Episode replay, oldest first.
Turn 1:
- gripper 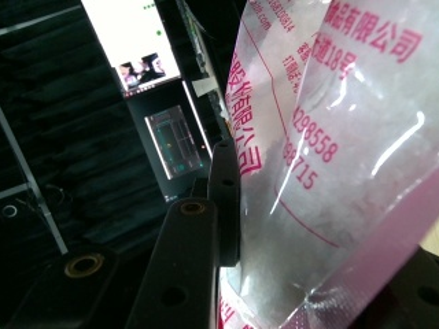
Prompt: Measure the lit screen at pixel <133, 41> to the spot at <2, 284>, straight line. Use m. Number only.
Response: 2.38

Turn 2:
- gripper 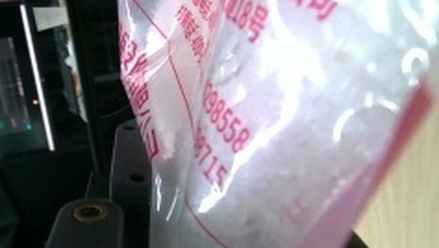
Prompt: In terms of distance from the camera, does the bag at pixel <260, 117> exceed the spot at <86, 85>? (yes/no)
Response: No

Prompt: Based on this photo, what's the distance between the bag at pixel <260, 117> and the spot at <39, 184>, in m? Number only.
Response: 1.91

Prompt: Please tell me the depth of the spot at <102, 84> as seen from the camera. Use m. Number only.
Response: 1.70

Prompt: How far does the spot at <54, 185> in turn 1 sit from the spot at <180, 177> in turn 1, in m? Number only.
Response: 1.28

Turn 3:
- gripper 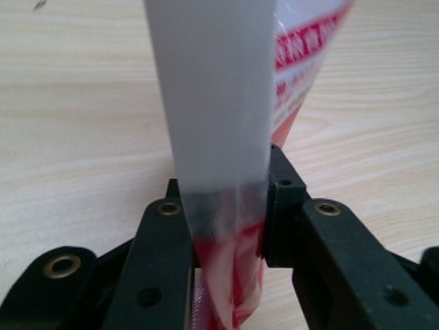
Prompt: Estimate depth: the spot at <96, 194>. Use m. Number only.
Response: 0.15

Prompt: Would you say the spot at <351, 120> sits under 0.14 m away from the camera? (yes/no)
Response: No

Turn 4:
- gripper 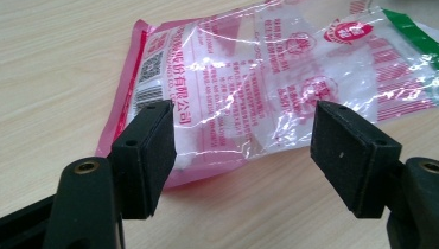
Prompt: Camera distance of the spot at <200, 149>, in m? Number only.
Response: 0.15

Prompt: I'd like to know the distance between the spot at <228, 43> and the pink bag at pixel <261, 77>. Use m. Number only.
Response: 0.03

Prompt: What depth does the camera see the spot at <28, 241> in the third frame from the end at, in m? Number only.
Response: 1.82

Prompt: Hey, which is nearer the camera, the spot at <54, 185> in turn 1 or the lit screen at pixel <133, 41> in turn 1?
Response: lit screen at pixel <133, 41> in turn 1

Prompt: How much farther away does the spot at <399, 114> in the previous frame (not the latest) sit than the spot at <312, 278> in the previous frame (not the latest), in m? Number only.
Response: 0.18

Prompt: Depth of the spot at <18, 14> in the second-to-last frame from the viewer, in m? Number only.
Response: 0.21

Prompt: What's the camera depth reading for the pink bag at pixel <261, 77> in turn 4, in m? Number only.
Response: 0.16

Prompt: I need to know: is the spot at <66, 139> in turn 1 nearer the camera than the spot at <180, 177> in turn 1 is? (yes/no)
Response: No

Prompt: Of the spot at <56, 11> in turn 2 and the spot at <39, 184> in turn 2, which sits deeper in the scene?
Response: spot at <39, 184> in turn 2

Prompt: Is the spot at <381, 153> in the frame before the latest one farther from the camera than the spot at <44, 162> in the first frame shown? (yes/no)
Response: No

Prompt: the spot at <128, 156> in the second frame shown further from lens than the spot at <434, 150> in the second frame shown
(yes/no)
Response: No

